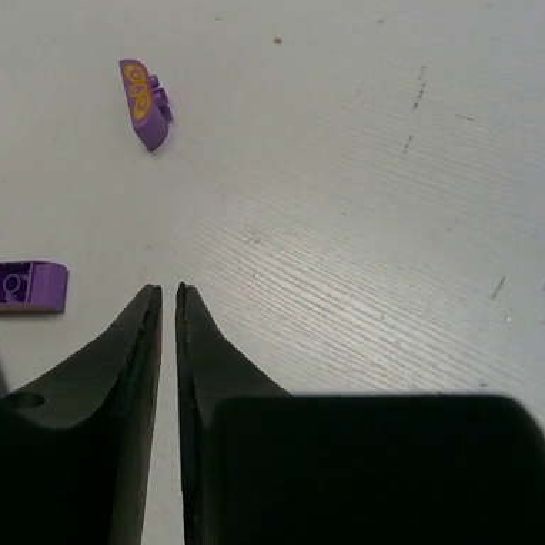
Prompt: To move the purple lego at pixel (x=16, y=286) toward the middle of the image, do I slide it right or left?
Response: right

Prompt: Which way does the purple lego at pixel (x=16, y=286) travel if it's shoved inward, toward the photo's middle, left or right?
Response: right

